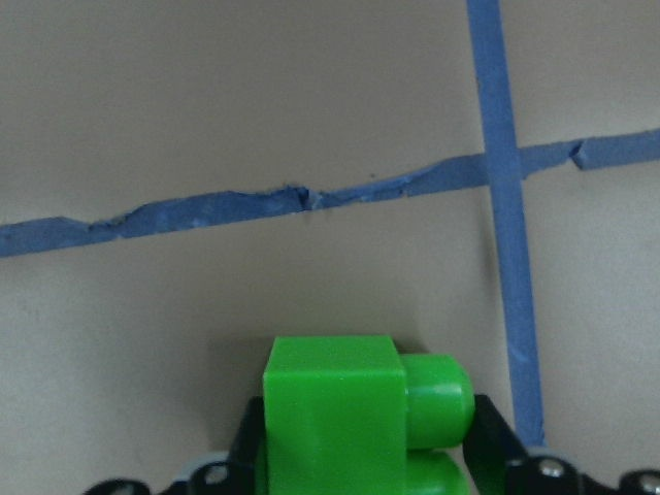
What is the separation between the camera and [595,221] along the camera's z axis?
0.504ft

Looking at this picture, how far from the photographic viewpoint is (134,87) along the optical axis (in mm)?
147

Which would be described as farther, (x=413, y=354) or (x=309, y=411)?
(x=413, y=354)

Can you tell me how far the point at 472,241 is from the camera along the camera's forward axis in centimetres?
15.4

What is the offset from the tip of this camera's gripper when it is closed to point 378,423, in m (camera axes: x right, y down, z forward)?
(0.001, -0.011, -0.034)

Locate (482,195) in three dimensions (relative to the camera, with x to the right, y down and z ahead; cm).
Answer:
(4.8, -1.7, 15.2)

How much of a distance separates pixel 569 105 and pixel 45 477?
0.698ft

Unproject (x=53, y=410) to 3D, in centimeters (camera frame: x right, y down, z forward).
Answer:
(-9.4, 5.5, 16.1)

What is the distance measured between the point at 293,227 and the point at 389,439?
0.226 ft

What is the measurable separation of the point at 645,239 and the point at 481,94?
7.1cm

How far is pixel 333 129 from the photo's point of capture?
14.9 cm

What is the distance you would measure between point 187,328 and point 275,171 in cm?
5.9

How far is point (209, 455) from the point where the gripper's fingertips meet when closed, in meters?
0.06

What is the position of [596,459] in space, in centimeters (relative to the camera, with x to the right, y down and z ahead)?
(9.1, 7.3, 16.5)

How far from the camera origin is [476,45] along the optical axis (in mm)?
147

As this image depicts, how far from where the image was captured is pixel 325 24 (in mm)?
145

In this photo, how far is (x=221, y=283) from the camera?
0.15 m

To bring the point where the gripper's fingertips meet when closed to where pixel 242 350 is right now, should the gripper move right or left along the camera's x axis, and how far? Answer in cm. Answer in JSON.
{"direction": "left", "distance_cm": 4.1}

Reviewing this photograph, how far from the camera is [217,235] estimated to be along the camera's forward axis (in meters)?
0.15

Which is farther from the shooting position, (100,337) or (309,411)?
(100,337)

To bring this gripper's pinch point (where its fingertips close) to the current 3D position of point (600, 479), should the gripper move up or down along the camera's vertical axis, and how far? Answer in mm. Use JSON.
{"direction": "down", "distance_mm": 23}

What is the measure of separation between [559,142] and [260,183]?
9.5 centimetres

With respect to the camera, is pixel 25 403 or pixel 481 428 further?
pixel 25 403

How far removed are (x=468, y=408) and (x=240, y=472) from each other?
0.213 ft

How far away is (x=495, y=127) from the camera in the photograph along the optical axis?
0.491ft
